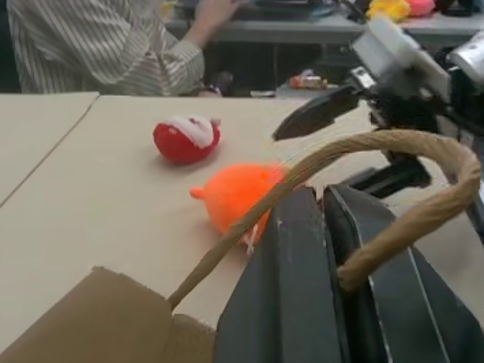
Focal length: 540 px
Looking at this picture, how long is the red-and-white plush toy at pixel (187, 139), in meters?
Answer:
0.068 meters
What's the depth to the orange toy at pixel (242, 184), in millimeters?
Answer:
443 millimeters
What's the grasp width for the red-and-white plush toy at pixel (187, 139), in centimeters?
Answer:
4.7 centimeters
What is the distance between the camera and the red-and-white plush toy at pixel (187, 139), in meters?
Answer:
0.538 meters
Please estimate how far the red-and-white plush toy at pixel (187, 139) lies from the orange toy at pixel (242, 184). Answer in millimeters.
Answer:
119 millimeters
